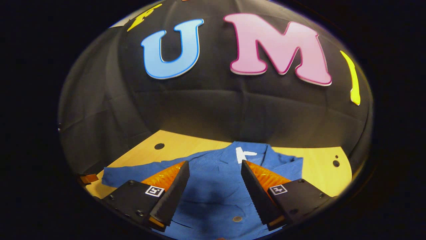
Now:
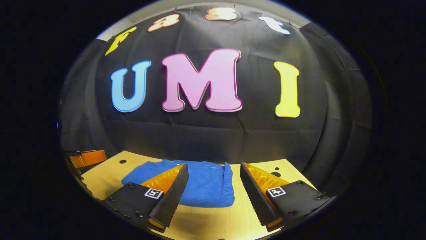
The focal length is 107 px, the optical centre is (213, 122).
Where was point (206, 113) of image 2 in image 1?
[294, 82]
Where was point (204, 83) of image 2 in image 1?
[293, 47]
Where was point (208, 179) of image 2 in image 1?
[287, 166]
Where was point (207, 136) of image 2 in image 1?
[291, 112]
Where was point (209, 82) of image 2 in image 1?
[298, 47]
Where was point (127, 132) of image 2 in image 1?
[170, 107]
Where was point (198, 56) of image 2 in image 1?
[274, 21]
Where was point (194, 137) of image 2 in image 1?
[276, 112]
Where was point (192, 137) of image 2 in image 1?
[273, 112]
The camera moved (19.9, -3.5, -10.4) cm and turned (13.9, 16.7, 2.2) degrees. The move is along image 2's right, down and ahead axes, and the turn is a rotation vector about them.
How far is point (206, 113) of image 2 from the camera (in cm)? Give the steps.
Match in image 1: (294, 82)
Lens distortion: too large to triangulate
Depth by eye ≈ 43.3 cm
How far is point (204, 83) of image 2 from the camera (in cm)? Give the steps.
Match in image 1: (293, 47)
Lens distortion: too large to triangulate
Depth by eye ≈ 39.4 cm
